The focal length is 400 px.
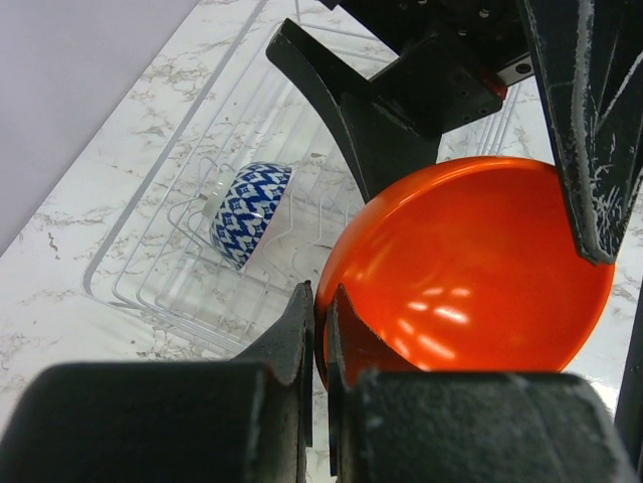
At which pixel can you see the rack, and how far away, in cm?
(151, 272), 46.6 cm

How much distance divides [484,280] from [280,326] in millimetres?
111

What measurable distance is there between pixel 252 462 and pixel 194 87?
62.0 cm

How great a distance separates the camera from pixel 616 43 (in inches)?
4.18

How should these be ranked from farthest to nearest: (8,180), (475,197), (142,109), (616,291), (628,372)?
(142,109)
(8,180)
(616,291)
(628,372)
(475,197)

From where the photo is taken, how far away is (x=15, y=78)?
0.449 meters

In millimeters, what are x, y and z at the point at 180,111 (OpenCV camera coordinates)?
(-209, -187, 558)

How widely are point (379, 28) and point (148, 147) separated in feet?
1.484

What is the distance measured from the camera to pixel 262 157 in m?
0.510

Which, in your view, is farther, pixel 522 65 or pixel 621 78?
pixel 522 65

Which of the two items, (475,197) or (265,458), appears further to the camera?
(475,197)

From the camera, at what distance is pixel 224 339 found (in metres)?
0.425

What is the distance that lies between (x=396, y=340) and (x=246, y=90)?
0.487 meters

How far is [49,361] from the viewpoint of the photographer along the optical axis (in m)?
0.438

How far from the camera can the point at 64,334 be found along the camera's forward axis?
44.8 cm

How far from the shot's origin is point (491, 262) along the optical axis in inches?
6.76

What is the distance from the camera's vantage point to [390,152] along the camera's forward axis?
0.629ft

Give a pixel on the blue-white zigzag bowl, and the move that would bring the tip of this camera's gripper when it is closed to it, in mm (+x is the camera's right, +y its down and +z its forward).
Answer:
(249, 210), offset (-66, -47, 194)

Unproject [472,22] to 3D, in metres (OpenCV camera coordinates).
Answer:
(0.059, -0.090, 0.159)
